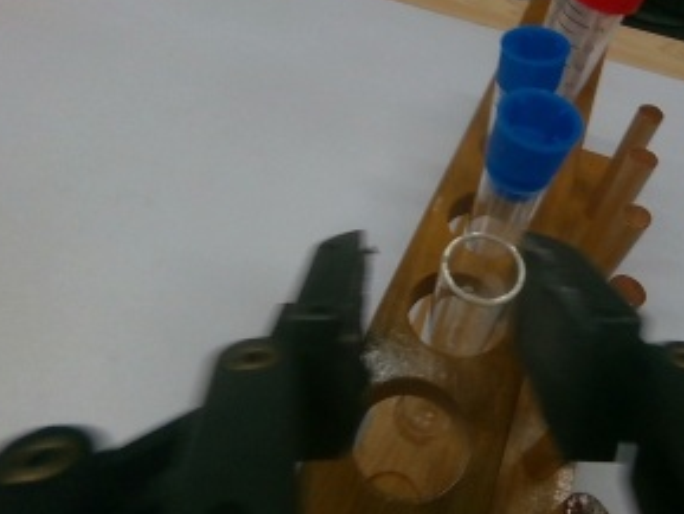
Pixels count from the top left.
(1) How much more distant than the red-capped tube at (599, 1) is pixel (65, 358) (m)? Leave out the unit.
Solution: 0.082
(2) Give me the range from the camera to pixel (50, 441). Answer in m. Leave out the unit.
Solution: 0.063
(3) From where this photo was taken, how far away is pixel (379, 55) (m)? Leave out the unit.
Solution: 0.332
(4) What depth would a depth sensor at the camera report for pixel (244, 399) (m)? Leave out the unit.
Solution: 0.065
(5) How far is pixel (166, 67) from where the picture was taken (m)? Leave out the unit.
Solution: 0.326
(6) Tell me the distance from the viewpoint to pixel (663, 283). Answer in m. Leave out the unit.
Solution: 0.218
(7) How much distance separates the camera from pixel (105, 268) (m)? Leave out the unit.
Solution: 0.232
